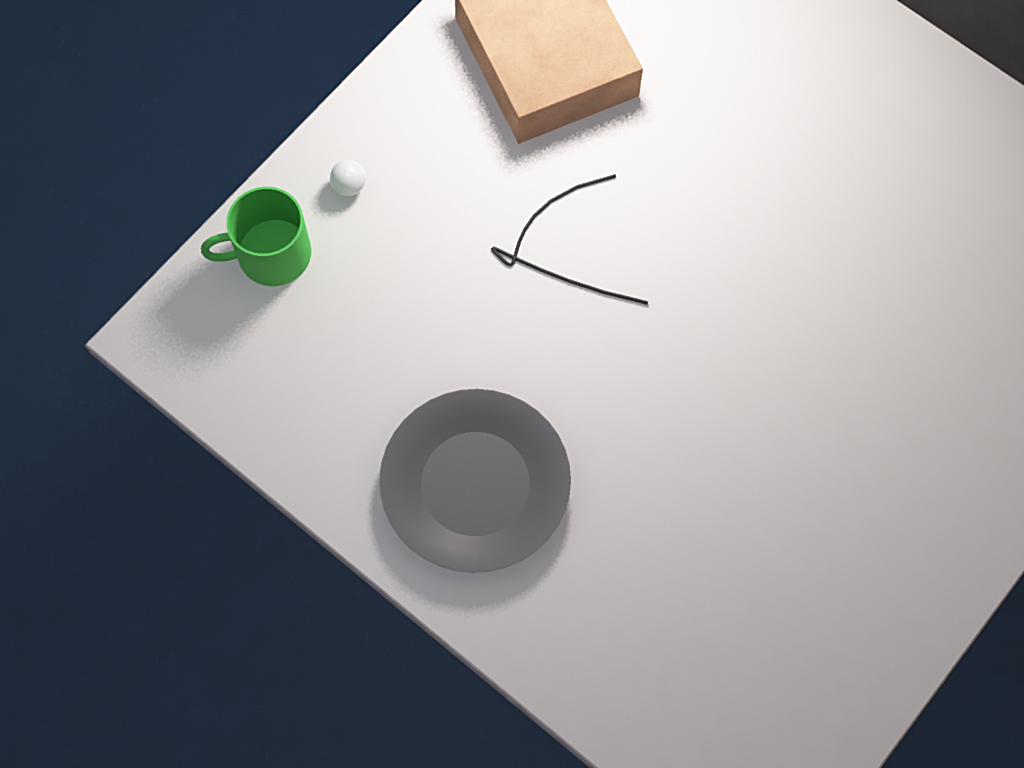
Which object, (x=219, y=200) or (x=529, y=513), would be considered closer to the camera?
(x=529, y=513)

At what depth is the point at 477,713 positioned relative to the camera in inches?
97.77

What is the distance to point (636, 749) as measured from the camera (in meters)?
1.78

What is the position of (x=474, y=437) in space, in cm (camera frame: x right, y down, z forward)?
(-4.2, 6.1, 189.3)

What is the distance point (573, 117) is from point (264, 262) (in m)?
0.42

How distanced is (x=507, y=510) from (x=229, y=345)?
1.240 ft

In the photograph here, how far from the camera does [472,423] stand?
1.90 metres

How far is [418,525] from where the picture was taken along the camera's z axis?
1850 mm

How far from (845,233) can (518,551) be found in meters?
0.55

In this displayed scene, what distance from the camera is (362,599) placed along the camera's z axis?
8.336 ft

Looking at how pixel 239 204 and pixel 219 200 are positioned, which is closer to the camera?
pixel 239 204

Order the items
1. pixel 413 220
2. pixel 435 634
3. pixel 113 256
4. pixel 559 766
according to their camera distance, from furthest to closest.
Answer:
pixel 113 256, pixel 559 766, pixel 413 220, pixel 435 634

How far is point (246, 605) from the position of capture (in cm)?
253.7

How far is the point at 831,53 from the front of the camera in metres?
2.07

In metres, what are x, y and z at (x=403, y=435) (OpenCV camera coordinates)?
(-0.122, 0.058, 1.879)

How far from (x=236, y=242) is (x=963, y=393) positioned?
0.85 metres

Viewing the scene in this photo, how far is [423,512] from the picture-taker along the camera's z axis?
186.1 cm
